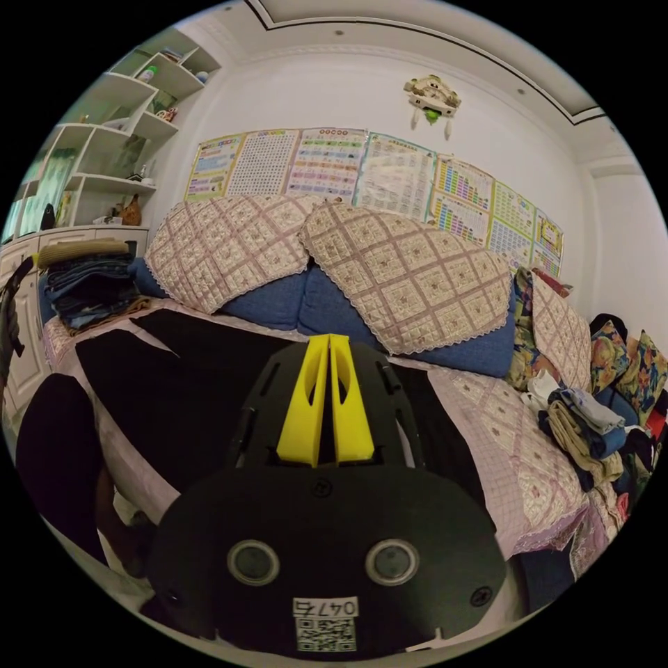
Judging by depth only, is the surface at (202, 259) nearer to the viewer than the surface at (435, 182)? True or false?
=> True
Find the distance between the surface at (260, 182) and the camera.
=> The distance between the camera and the surface at (260, 182) comes out to 115.3 centimetres.
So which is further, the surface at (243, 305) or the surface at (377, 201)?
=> Of the surface at (243, 305) and the surface at (377, 201), the one with the larger depth is the surface at (377, 201).
